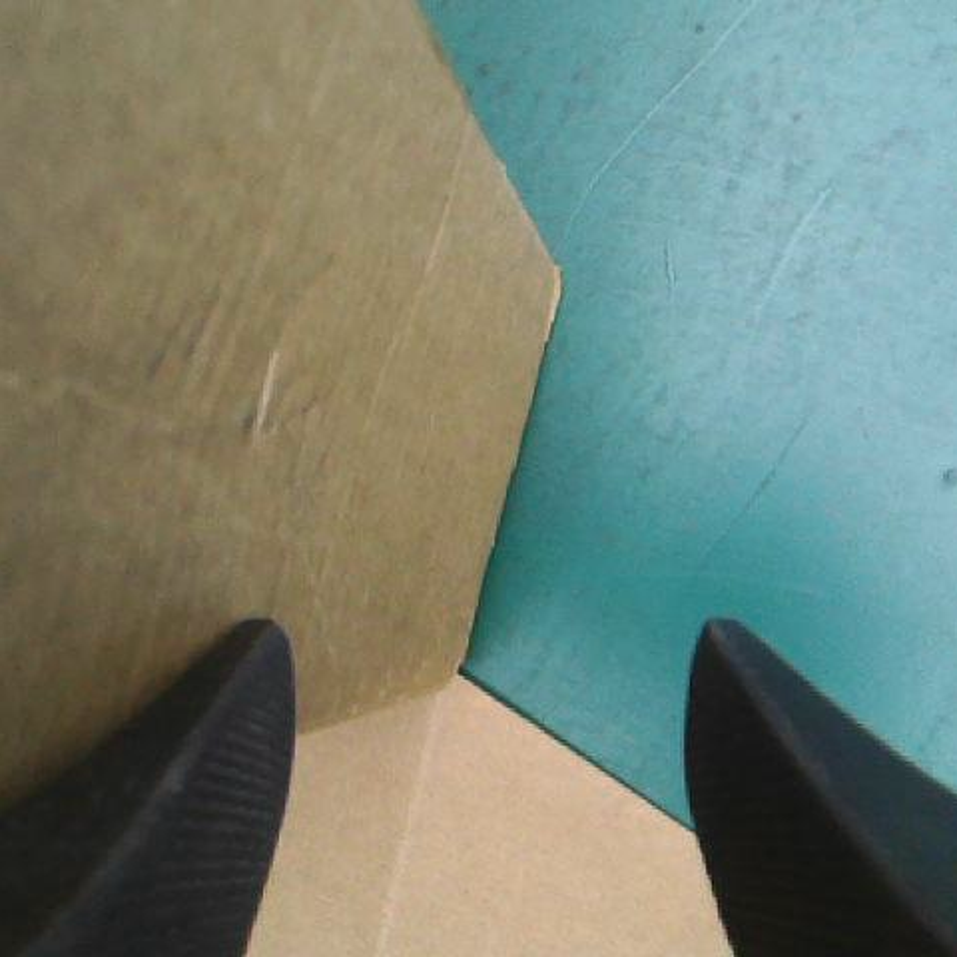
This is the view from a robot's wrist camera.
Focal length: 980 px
sensor-to-flat board at (495, 860) distance (centimetres):
23.4
sideways and up-down gripper shift to the flat board at (495, 860) (centimetres):
0.4 to the right / 10.4 down
